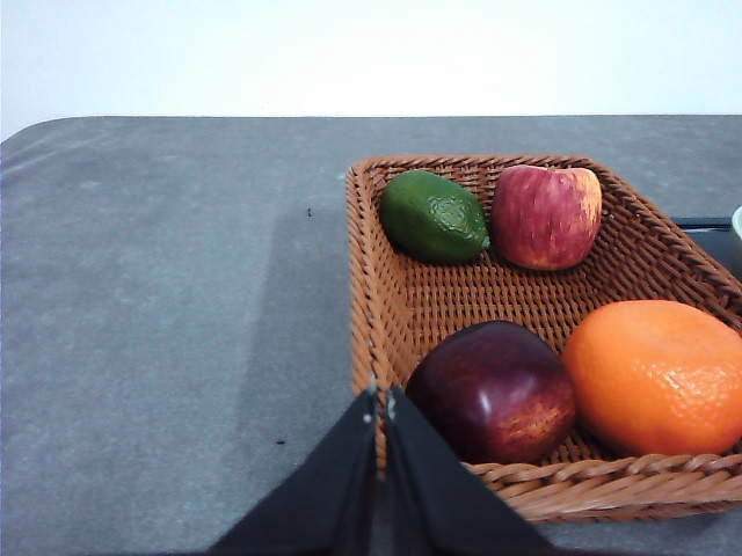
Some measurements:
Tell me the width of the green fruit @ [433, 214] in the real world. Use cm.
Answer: Just about 5.7 centimeters.
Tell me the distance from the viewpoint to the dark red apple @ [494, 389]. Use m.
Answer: I'd say 0.198 meters.
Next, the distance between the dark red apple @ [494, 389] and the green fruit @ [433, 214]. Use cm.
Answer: 17.2 centimeters or so.
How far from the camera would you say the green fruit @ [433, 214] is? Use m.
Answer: Roughly 0.348 meters.
